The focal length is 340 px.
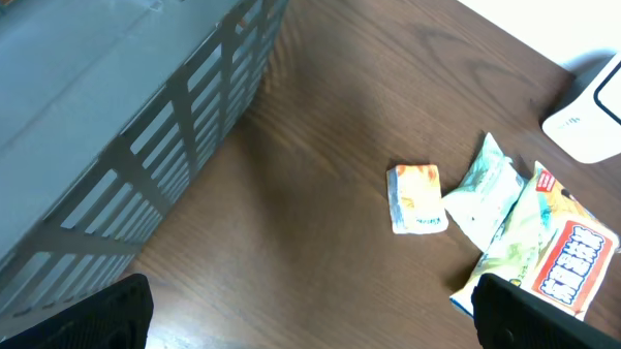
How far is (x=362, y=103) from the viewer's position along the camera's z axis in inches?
16.29

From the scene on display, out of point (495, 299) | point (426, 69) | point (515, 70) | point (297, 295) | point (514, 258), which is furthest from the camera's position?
point (515, 70)

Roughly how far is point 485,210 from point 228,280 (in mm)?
285

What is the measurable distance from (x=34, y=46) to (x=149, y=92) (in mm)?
342

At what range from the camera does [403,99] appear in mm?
429

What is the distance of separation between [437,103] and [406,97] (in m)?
0.044

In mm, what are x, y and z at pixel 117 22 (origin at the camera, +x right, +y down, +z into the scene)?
(-202, -159, 347)

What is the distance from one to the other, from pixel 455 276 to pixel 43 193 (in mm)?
391

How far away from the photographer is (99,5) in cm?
34.7

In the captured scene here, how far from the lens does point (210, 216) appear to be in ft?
1.107

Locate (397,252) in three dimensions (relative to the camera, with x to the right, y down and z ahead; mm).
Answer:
(96, 86, 370)

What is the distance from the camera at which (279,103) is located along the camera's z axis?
38.9cm

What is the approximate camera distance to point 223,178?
351mm

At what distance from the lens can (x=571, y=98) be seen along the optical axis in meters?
0.444

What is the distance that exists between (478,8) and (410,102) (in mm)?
215

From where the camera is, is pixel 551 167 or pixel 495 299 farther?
pixel 551 167

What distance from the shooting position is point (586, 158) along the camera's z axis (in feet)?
1.489

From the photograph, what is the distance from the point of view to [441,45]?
0.469 metres

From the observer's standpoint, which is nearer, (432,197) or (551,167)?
(432,197)

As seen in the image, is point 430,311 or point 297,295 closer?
point 297,295

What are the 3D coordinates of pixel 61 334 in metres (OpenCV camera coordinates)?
(-0.048, 0.031, 0.064)

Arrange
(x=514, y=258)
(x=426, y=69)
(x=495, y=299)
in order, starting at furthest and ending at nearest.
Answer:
1. (x=426, y=69)
2. (x=514, y=258)
3. (x=495, y=299)

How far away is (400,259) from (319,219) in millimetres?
100
